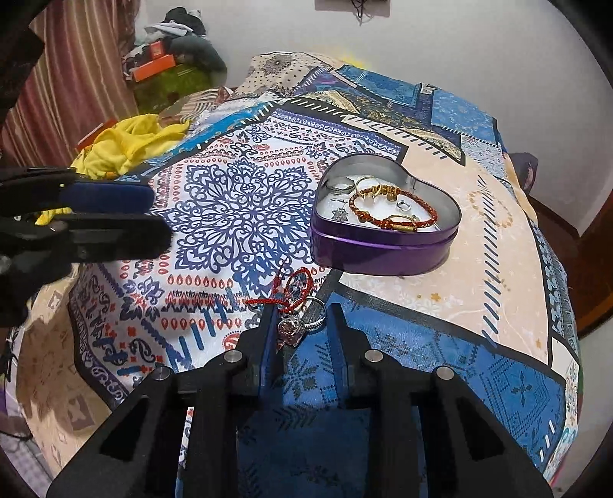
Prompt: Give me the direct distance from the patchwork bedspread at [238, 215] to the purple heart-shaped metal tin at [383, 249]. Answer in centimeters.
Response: 10.6

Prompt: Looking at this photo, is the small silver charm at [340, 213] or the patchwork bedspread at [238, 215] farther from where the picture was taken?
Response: patchwork bedspread

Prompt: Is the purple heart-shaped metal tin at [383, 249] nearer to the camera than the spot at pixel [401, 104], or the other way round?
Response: purple heart-shaped metal tin at [383, 249]

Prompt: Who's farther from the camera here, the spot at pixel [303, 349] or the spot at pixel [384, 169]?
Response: spot at pixel [384, 169]

